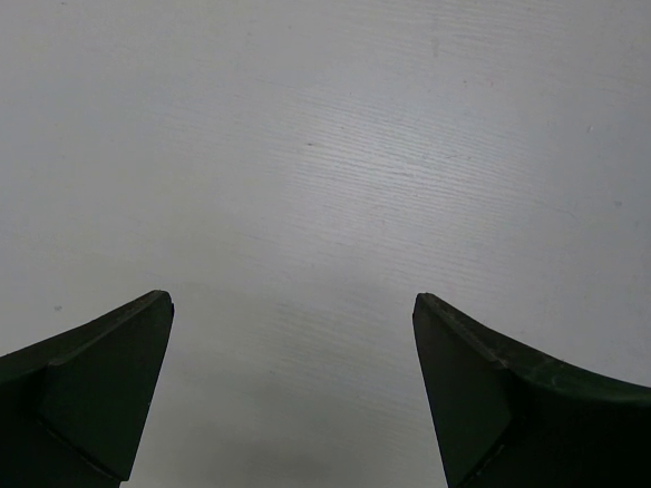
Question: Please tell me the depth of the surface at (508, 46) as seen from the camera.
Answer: 0.307 m

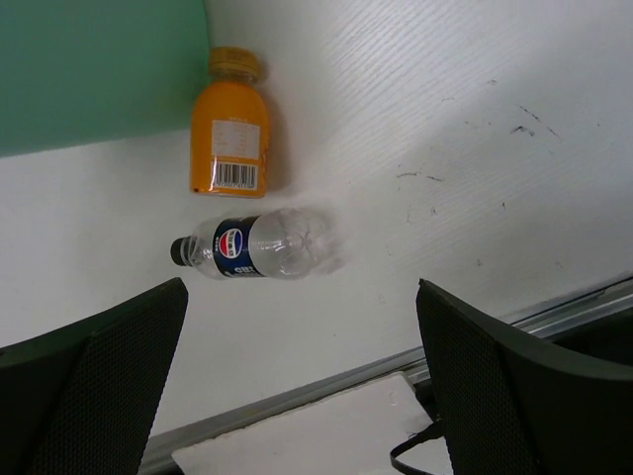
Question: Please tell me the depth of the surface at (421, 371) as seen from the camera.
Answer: 0.367 m

